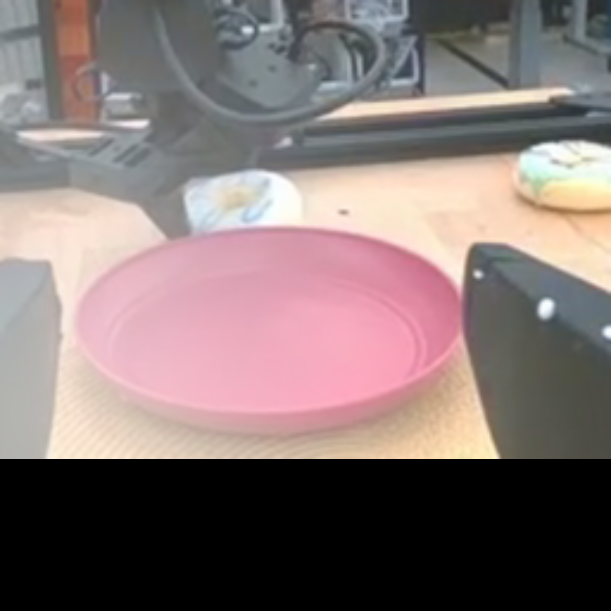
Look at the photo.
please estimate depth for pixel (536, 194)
That's 25.8in.
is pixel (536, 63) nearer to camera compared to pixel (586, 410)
No.
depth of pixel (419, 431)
Around 16.8in.
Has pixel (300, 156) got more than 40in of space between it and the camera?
No.
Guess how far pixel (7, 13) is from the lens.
Approximately 94.8in.
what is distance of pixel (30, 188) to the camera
It's roughly 28.3in from the lens.
